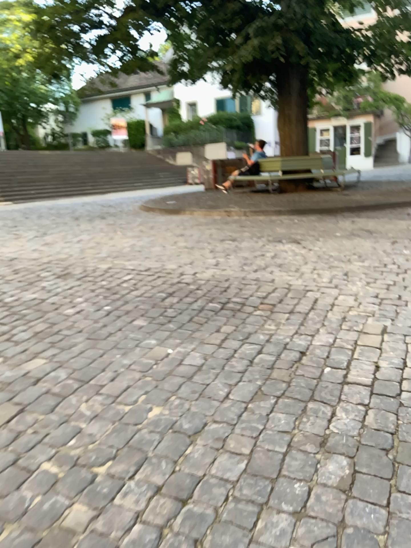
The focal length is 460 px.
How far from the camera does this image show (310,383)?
232 centimetres

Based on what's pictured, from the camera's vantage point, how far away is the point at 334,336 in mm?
2824

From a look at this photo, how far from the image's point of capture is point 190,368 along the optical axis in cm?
250

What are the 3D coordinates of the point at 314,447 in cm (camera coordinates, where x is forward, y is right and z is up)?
(185, 44, -72)

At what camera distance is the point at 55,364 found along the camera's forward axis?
2.61 metres

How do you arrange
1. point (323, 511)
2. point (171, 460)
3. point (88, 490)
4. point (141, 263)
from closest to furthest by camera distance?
1. point (323, 511)
2. point (88, 490)
3. point (171, 460)
4. point (141, 263)

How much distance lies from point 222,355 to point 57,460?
3.61 ft

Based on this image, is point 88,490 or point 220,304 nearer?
point 88,490

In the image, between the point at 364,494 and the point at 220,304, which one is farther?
the point at 220,304

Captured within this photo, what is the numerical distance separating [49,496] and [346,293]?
261cm

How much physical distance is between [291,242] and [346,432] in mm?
3064

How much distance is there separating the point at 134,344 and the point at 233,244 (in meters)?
2.32

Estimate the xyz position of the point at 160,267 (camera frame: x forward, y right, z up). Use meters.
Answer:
(4.31, -0.41, 0.00)

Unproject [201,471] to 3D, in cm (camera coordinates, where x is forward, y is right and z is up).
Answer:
(174, -1, -77)

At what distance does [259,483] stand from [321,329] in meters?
1.43

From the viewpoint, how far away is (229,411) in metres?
2.10

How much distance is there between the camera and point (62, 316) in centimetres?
333

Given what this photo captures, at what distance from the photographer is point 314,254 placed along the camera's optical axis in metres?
4.37

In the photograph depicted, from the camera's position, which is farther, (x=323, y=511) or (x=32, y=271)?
(x=32, y=271)

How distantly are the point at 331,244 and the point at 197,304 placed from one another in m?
1.88

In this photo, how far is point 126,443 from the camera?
1898mm

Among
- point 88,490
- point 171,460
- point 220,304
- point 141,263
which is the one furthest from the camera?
point 141,263

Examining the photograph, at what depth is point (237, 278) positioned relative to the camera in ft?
13.0
